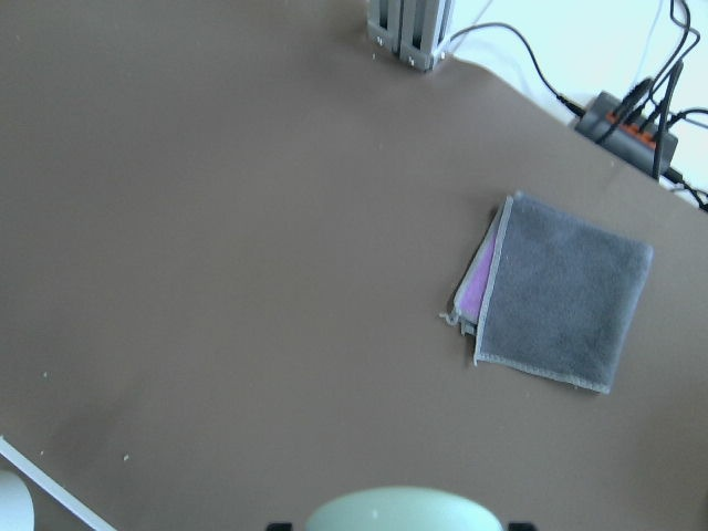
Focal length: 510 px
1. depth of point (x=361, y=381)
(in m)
approx. 0.404 m
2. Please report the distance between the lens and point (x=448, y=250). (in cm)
approx. 42.0 cm
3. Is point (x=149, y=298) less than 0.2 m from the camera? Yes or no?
no
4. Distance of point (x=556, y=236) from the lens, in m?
approx. 0.408 m
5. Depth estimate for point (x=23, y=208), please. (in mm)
approx. 446 mm
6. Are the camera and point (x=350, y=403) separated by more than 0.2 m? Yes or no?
yes
